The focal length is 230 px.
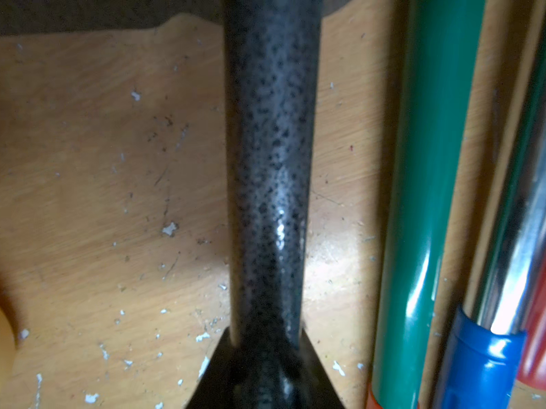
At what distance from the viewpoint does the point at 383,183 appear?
0.11 metres

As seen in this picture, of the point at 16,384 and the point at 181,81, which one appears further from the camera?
the point at 16,384

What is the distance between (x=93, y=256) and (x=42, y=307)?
0.04 metres

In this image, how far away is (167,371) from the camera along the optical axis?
0.13 meters

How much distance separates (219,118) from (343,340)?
0.13 meters

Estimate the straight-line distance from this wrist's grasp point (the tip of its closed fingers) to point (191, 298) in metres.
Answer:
0.04

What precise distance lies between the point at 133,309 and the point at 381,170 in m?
0.14

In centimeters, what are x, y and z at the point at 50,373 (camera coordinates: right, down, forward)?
(-12.4, 8.8, 11.9)

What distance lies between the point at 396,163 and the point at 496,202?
5.2 cm

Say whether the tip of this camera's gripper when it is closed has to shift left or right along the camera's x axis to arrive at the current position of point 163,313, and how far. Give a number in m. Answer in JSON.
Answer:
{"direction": "left", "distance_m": 0.051}

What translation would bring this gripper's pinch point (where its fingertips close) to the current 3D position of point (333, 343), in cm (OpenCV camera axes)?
(3.9, 2.1, 3.5)

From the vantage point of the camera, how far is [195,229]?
10.5 centimetres

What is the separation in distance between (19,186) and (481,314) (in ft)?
0.72

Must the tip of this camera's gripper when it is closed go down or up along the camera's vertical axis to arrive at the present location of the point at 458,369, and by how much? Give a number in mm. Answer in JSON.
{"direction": "down", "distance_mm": 31}

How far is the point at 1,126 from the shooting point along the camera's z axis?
86 mm

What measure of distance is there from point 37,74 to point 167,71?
0.162 ft

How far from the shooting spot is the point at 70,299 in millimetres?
108

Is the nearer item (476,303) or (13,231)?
(13,231)

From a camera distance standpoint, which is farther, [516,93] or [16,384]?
[16,384]

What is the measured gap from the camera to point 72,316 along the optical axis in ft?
0.36

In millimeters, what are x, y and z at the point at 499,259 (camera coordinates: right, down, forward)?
(101, 23, 109)

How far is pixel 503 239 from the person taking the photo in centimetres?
10.7

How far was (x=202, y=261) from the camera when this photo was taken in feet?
0.36

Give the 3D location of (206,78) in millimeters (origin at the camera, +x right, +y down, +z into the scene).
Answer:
(-26, -47, 89)

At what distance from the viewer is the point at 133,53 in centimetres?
8.4
